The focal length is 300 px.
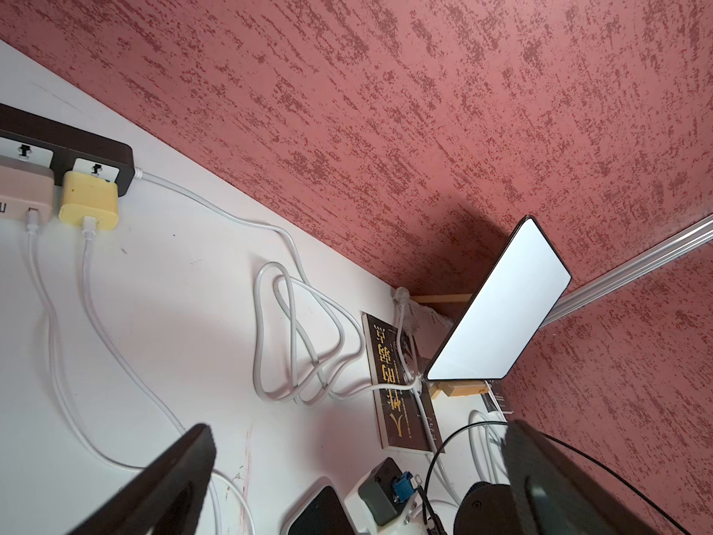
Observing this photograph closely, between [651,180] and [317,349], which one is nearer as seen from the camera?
[317,349]

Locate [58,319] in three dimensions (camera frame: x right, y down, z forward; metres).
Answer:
(-0.244, 0.040, 0.248)

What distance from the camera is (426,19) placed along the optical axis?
369 millimetres

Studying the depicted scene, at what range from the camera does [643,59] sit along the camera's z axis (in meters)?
0.421

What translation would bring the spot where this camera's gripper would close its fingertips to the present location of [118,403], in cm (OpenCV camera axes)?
(-19.5, 5.4, 15.1)

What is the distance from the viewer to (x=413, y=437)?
464 millimetres

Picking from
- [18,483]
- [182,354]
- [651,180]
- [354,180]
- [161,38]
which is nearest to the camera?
[18,483]

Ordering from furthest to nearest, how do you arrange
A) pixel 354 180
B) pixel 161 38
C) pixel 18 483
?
pixel 354 180, pixel 161 38, pixel 18 483

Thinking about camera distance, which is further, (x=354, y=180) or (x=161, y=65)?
(x=354, y=180)

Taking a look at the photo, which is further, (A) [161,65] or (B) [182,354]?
(A) [161,65]

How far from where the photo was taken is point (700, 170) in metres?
0.574

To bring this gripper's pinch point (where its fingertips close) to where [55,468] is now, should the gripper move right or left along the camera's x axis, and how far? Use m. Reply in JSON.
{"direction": "left", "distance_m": 0.204}

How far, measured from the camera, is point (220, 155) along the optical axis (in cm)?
46.2

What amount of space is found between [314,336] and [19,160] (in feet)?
1.144

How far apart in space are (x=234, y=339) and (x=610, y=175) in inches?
27.46

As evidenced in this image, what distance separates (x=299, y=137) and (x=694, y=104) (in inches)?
24.96

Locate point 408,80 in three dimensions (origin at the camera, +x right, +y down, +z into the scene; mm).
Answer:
(73, -243, 414)

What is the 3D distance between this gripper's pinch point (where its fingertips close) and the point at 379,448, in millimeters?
378

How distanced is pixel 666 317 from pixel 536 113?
1.920 ft

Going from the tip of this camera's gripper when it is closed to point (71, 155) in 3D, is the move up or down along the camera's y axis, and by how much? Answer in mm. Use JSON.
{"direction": "up", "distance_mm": 149}

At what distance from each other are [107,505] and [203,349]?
0.280 meters

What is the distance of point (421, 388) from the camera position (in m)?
0.548

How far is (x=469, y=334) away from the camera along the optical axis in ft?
1.662

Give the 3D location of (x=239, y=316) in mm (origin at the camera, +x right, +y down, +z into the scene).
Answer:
(-144, 57, 373)

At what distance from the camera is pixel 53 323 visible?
0.801 feet

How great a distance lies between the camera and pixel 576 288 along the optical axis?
80.6 cm

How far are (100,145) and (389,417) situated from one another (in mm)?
471
